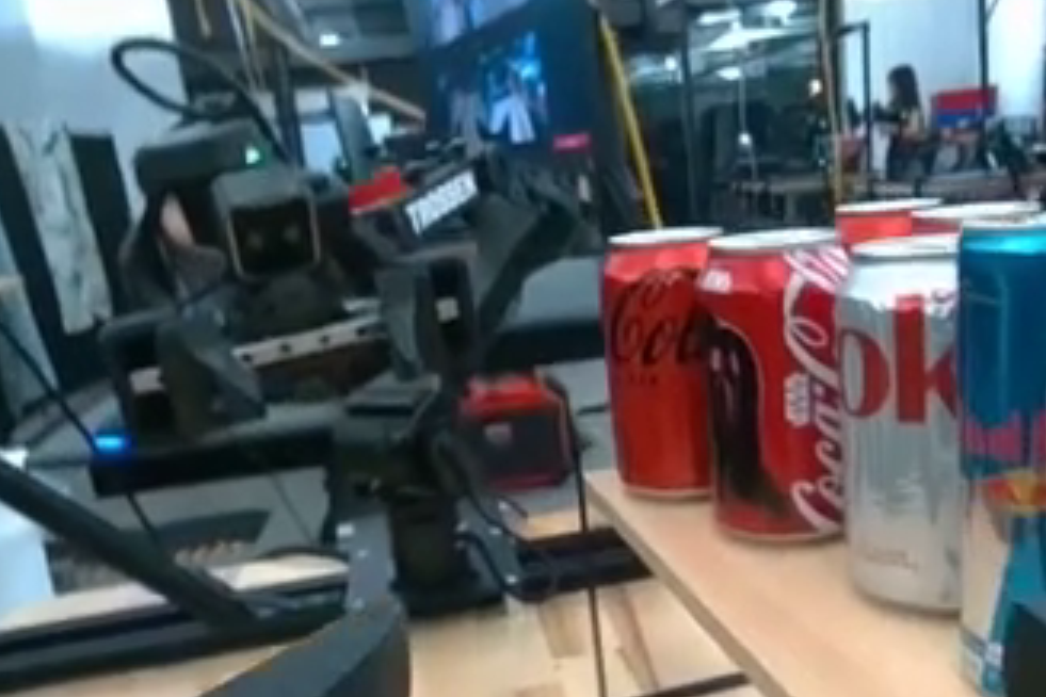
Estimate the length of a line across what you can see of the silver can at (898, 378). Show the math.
Physical span ≈ 12.3 cm
Endpoints: (894, 241), (907, 606)
Span in pixels = √((907 − 894)² + (606 − 241)²) = 365 px
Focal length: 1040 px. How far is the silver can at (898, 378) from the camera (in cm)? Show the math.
Depth = focal length × physical span / span in pixels = 1040 × 12.3 / 365 = 35.0 cm
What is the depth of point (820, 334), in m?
0.399
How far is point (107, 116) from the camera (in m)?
4.873
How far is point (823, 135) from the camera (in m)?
5.548
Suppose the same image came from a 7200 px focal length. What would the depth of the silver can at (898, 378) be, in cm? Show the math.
Depth = focal length × physical span / span in pixels = 7200 × 12.3 / 365 = 242.6 cm
